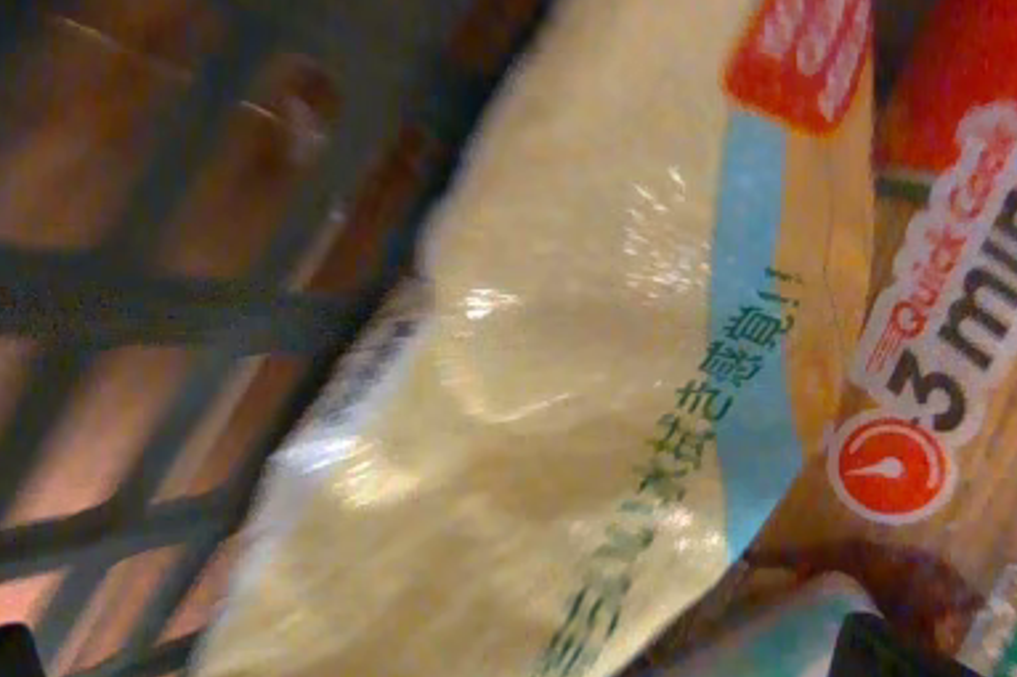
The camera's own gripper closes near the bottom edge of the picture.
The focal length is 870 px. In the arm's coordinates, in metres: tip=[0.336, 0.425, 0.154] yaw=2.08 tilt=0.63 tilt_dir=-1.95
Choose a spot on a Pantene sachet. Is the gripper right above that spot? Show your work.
Pantene sachet: at (550, 450)
Going straight down, the gripper lands at: (526, 605)
Offset right in the image ≈ 0.003 m
Offset up in the image ≈ 0.022 m
Image right, in the arm's axes = (cos(yaw), sin(yaw)) = (cos(2.08), sin(2.08)) = (-0.487, 0.873)
Image up, in the arm's axes = (-sin(yaw), cos(yaw)) = (-0.873, -0.487)
Move = offset right × image right + offset up × image up = 0.003 × (-0.487, 0.873) + 0.022 × (-0.873, -0.487) = (-0.021, -0.008) m
Goal = tip + move = (0.336, 0.425) + (-0.021, -0.008) = (0.315, 0.417) m
Distance to move = √((-0.021)² + (-0.008)²) = 0.022 m
Lined up (within 0.02 m)? 0.022 ≥ 0.02, so no
